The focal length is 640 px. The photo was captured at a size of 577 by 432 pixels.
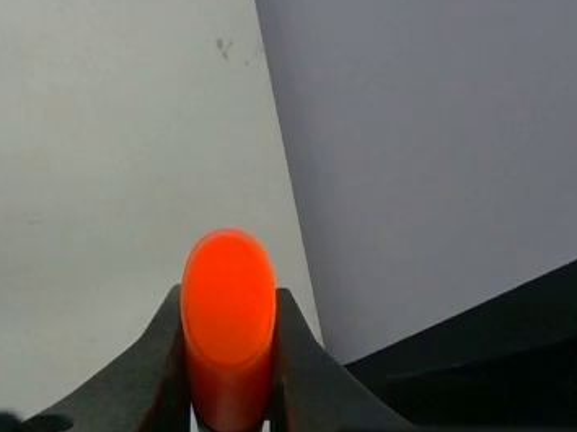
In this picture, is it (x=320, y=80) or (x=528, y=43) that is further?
(x=320, y=80)

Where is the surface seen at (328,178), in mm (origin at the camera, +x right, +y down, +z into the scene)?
(51, -48, 823)

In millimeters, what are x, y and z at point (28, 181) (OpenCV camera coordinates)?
(-187, -25, 450)

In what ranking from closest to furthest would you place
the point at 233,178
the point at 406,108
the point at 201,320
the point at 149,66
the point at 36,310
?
the point at 201,320
the point at 36,310
the point at 149,66
the point at 233,178
the point at 406,108

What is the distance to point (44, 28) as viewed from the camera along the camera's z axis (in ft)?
1.606

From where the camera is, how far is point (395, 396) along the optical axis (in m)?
0.190

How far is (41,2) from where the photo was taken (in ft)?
1.610

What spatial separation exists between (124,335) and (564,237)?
0.481 meters

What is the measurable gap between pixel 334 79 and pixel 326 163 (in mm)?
107

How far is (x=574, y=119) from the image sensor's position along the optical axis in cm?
68.8

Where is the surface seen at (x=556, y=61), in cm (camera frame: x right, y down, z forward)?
(28.7, -16.6, 69.1)

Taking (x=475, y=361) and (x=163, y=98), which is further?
(x=163, y=98)

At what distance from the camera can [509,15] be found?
27.91 inches

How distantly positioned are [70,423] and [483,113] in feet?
2.343

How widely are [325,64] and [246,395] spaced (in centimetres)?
74.2

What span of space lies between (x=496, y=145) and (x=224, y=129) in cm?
30.7

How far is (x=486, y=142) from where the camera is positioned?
2.397ft

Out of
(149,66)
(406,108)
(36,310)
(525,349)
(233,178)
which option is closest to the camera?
(525,349)

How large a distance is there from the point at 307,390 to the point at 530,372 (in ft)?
0.409

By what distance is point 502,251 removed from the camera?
0.732m

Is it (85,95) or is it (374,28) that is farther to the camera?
(374,28)

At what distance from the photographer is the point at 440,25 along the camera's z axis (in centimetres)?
74.3

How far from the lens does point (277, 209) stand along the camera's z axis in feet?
2.486
